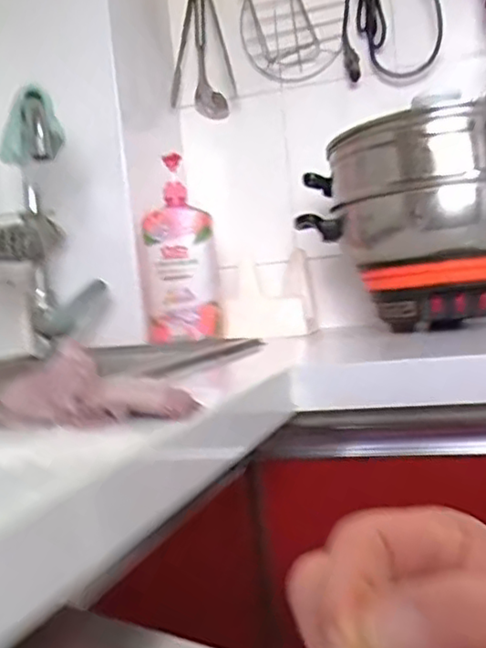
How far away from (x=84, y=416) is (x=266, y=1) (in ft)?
2.820

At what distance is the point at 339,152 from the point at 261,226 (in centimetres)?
30.5

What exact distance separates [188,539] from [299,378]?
0.198 m

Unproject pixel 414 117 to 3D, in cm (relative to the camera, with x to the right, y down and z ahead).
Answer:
(20.2, -24.2, 76.2)

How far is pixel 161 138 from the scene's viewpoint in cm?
111.5

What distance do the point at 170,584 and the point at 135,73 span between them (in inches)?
31.22

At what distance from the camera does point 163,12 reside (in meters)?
1.113

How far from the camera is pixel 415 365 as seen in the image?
574 mm

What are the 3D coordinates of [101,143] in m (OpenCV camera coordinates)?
(-0.216, -0.277, 1.039)

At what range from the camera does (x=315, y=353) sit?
963 mm

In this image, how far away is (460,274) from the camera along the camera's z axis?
788 mm

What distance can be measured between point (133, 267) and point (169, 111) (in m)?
0.282

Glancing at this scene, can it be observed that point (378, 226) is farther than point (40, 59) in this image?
No

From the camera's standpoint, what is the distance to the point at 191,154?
1.123m

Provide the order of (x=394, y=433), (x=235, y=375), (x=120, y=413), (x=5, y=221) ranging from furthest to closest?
(x=235, y=375)
(x=5, y=221)
(x=394, y=433)
(x=120, y=413)

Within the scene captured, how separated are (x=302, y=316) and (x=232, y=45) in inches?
18.00

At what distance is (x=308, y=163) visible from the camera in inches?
43.22

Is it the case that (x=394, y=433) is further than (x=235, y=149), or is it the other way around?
(x=235, y=149)

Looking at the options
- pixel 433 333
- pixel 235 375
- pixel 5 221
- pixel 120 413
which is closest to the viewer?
pixel 120 413

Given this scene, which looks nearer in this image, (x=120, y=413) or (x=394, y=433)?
(x=120, y=413)

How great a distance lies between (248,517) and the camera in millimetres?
694

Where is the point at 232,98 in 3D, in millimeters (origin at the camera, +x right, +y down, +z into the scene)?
(-14, -369, 1093)

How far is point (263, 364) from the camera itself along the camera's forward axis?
101.3cm
